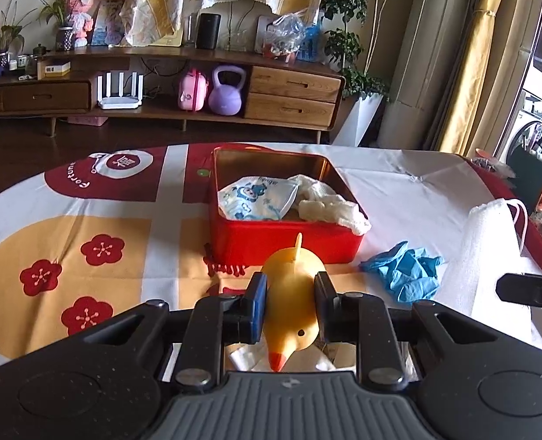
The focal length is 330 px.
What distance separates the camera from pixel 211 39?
162.1cm

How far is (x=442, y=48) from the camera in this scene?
1.512 metres

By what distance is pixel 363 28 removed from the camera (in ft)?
5.363

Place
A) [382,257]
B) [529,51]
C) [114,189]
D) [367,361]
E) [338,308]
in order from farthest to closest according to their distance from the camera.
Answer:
[529,51] → [114,189] → [382,257] → [338,308] → [367,361]

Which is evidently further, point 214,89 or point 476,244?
point 214,89

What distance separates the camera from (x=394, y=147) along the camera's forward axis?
6.412 ft

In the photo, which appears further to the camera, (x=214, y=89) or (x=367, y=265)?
(x=214, y=89)

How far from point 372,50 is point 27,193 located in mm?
1879

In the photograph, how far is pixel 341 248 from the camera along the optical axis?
38.8 cm

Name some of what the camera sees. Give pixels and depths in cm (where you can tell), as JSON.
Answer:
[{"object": "crumpled blue glove", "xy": [407, 268], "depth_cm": 38.3}, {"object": "blue-printed face mask", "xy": [256, 198], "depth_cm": 44.8}, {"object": "wooden TV cabinet", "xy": [161, 93], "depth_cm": 179.0}, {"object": "red tin box", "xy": [283, 243]}, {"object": "yellow rubber chicken", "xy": [293, 304], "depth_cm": 12.6}]

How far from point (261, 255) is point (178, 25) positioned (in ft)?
5.385

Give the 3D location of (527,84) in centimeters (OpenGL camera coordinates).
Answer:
(152.4, 78.9, -138.6)

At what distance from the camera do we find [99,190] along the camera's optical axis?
0.438 m

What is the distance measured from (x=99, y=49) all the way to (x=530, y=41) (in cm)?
240.0

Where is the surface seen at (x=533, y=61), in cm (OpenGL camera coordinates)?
(157.9, 93.9, -132.8)

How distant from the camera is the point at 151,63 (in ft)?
5.570

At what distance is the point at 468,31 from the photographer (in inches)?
54.09

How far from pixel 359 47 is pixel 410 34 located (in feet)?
1.111
